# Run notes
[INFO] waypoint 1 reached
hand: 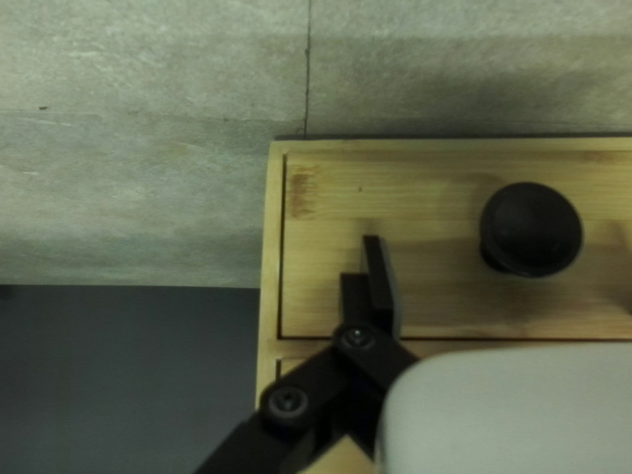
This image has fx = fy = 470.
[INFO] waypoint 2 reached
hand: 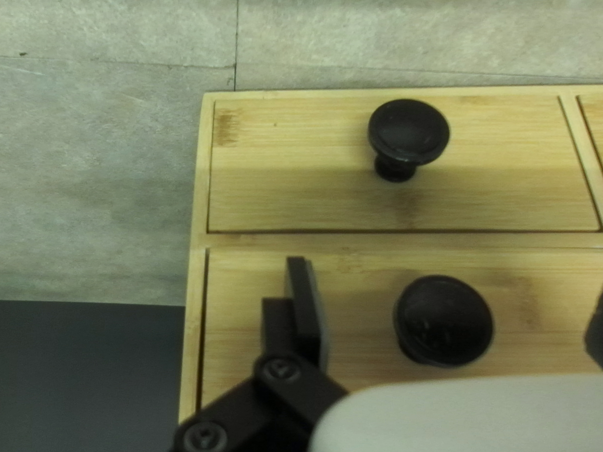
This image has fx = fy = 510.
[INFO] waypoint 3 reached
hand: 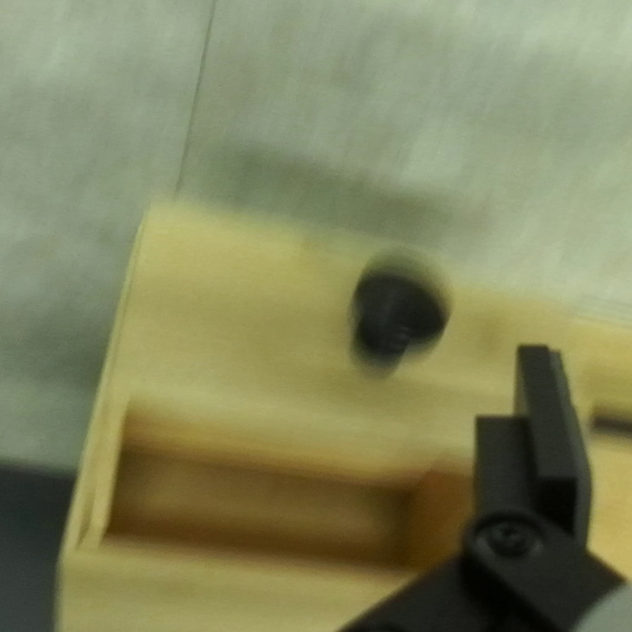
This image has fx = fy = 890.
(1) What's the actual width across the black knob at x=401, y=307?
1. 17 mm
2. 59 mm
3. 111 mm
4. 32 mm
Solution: 4.
